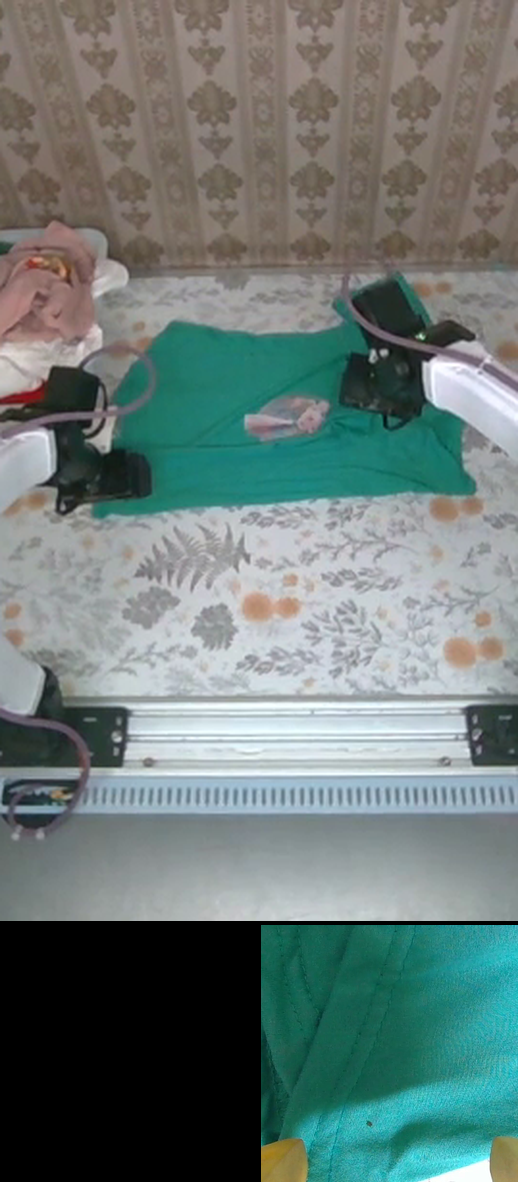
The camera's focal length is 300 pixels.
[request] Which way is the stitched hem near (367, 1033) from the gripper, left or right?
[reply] left
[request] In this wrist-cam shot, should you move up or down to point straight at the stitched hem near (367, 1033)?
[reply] up
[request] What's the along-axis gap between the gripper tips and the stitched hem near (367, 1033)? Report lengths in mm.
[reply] 32 mm
